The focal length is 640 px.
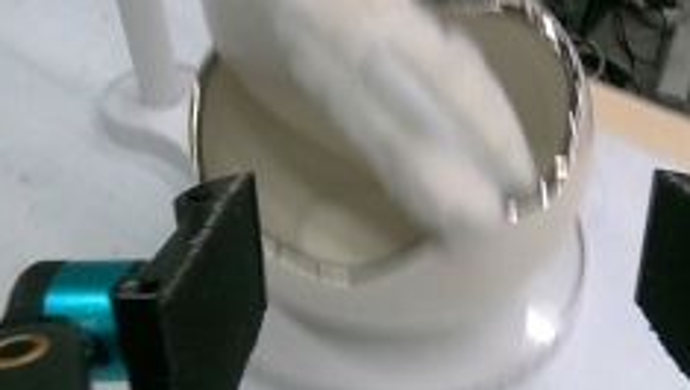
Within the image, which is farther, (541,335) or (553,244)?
(541,335)

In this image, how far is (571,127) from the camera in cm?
18.0

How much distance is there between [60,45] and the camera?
0.397m

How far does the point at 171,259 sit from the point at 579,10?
168.2cm

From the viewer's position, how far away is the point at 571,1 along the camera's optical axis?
5.197 ft

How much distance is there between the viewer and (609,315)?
253 mm

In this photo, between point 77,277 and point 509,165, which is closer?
point 77,277

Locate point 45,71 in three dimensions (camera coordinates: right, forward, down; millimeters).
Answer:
(-165, 376, -67)

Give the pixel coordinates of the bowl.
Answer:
[512, 294]

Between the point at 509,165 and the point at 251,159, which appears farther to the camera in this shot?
the point at 251,159

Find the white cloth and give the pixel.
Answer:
(353,48)

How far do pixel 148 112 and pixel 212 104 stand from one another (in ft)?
0.402

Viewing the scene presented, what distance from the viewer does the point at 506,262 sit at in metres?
0.181

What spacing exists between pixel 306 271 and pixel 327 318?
0.026 m

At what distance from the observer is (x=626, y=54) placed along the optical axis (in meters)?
1.606

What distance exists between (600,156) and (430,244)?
0.199 meters

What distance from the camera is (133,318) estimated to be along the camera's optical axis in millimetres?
79

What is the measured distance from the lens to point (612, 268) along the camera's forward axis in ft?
0.893

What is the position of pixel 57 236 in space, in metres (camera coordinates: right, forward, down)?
(-0.123, 0.284, 0.018)
